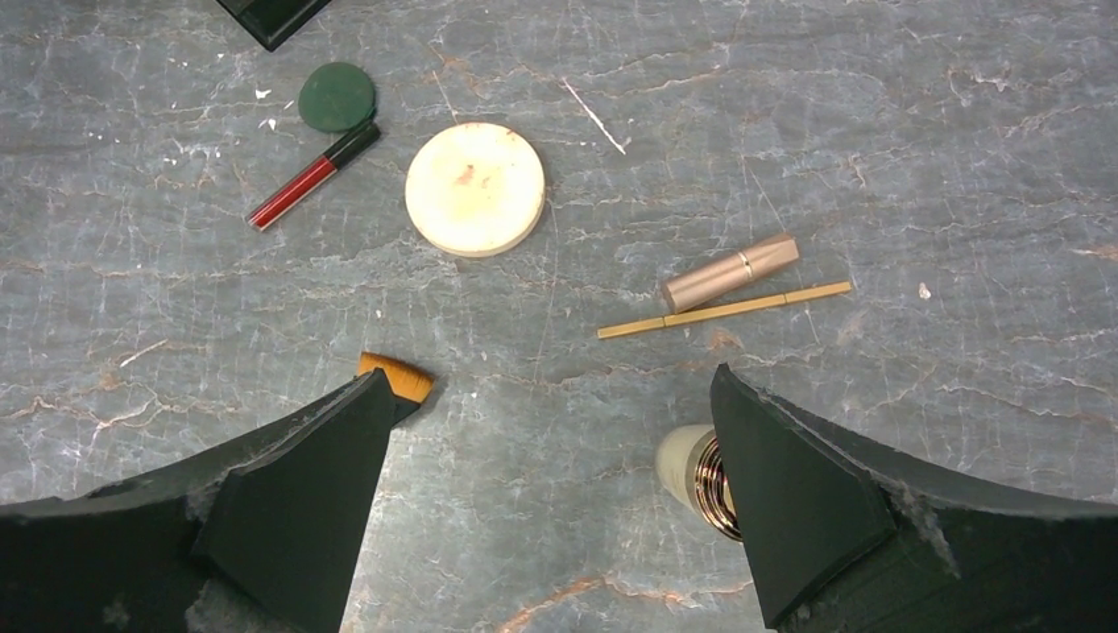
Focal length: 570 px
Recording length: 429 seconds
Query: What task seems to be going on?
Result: probably picking up or sorting cosmetics
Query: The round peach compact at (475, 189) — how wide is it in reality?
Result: 8.9 centimetres.
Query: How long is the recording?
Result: 429 seconds
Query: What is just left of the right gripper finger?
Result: a pale container with a shiny gold part
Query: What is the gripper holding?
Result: nothing clearly held
